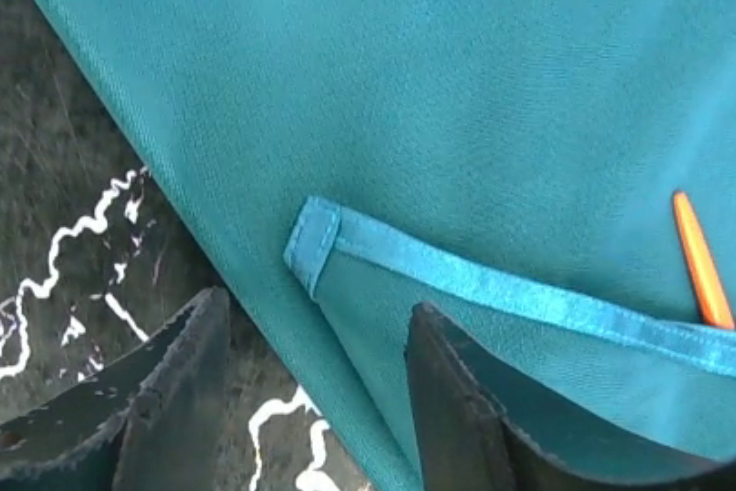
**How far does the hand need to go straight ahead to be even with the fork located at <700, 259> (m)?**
0.038

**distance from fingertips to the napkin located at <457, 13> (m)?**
0.081

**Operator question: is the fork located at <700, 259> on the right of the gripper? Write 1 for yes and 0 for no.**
1

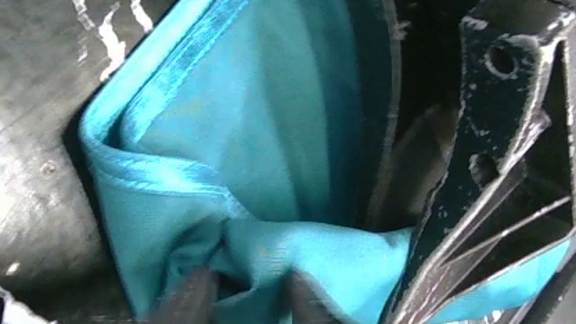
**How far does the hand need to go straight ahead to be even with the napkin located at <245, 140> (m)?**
0.050

